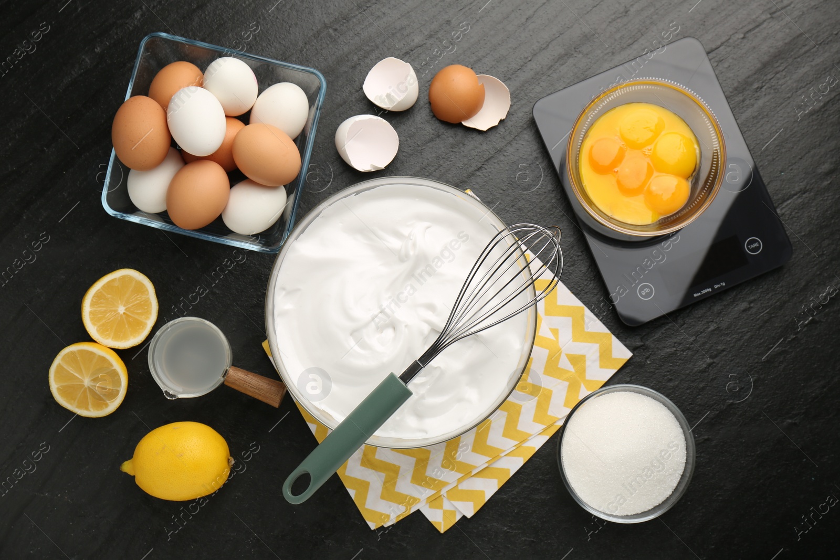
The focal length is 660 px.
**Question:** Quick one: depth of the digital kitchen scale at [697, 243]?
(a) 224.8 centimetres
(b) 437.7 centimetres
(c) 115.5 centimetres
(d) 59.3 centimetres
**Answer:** d

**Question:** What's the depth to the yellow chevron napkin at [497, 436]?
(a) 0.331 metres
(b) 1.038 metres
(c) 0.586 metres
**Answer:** c

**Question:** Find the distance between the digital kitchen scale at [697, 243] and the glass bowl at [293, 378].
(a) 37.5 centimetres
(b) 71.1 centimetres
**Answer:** a

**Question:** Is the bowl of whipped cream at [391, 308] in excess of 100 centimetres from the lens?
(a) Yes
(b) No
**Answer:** b

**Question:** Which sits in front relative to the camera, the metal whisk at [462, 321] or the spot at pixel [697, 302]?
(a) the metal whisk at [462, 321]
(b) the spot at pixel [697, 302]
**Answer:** a

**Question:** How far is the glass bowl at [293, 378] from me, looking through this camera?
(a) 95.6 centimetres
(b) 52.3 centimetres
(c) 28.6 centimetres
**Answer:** b

